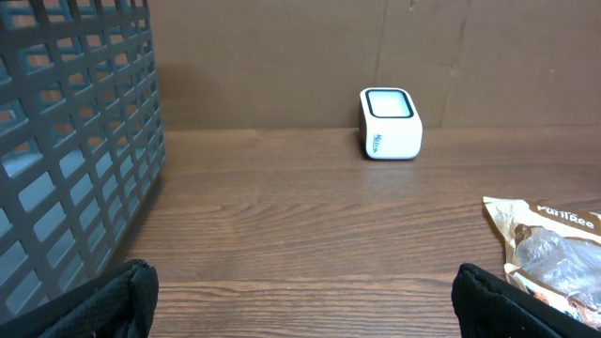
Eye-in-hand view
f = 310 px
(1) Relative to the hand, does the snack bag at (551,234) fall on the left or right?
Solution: right
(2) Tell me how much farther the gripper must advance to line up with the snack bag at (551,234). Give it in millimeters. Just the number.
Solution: 166
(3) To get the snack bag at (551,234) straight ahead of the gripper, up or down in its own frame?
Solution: down
